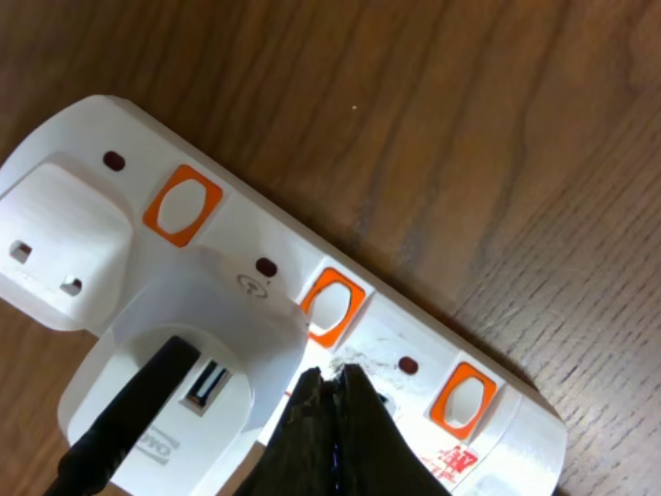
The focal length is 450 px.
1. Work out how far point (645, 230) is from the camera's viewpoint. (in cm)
15.8 cm
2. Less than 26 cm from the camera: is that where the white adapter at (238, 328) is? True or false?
true
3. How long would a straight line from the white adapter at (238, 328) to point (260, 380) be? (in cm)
1.5 cm
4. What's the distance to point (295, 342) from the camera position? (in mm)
118 mm
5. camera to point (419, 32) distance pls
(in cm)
14.6 cm
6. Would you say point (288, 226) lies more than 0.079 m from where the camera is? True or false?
true
